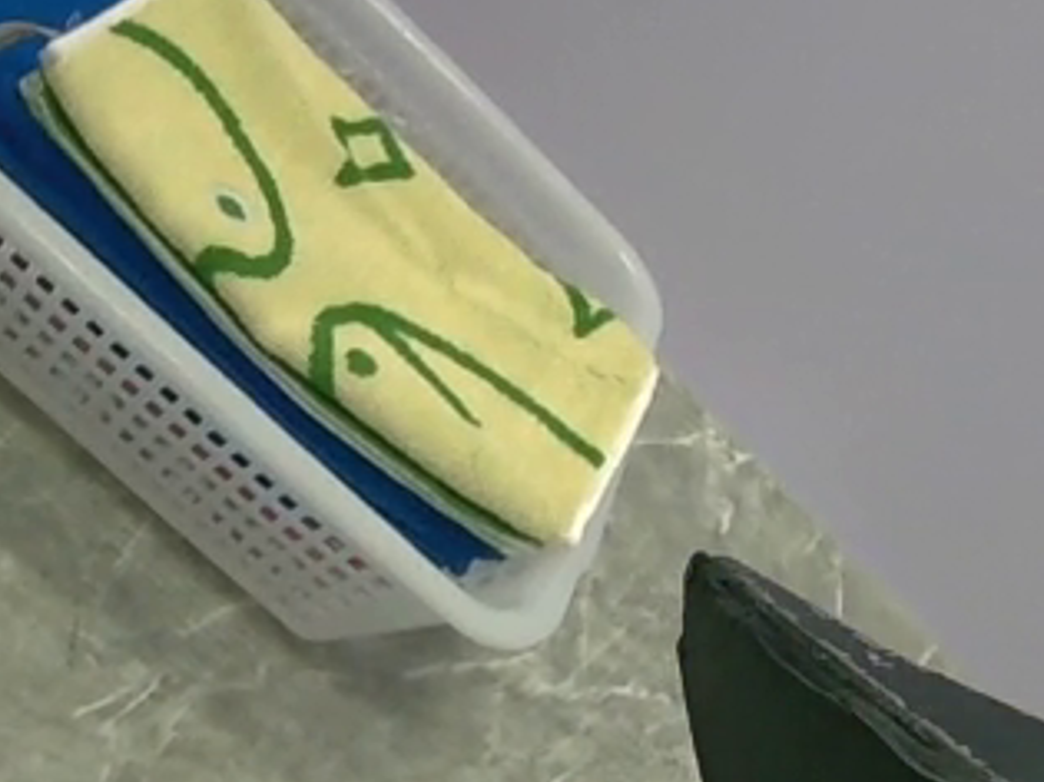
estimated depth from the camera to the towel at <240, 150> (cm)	46.0
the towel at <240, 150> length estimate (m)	0.237
